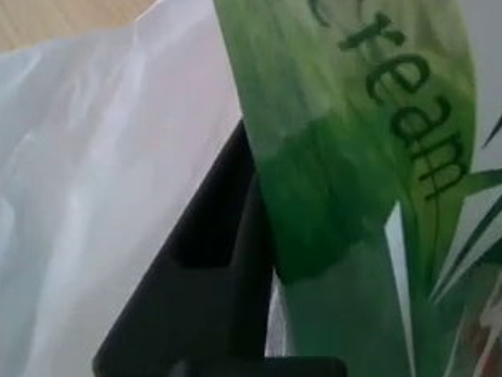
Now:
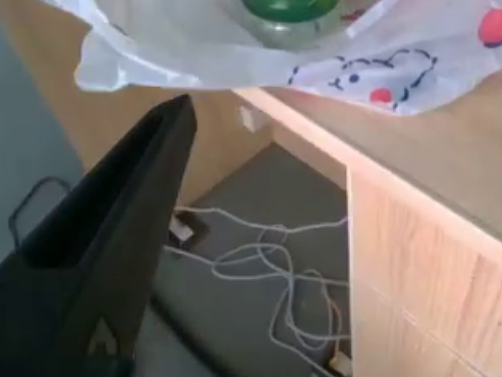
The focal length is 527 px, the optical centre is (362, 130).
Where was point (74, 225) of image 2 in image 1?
on the gripper
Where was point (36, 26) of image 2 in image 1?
hidden
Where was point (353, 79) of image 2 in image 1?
out of view
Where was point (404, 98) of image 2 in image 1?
out of view
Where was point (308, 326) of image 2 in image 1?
out of view
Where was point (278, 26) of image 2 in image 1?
out of view
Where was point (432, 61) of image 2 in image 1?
out of view
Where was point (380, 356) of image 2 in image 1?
out of view
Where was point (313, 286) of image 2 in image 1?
out of view
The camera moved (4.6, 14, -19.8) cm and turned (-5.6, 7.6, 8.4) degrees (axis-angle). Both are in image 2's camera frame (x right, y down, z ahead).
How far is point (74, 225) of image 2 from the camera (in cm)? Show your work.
Same point in image 1: it moves with the camera, so can't triangulate
Estimated depth ≈ 8.2 cm
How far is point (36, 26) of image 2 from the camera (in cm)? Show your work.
Same point in image 1: hidden, so can't triangulate
Estimated depth ≈ 91.9 cm
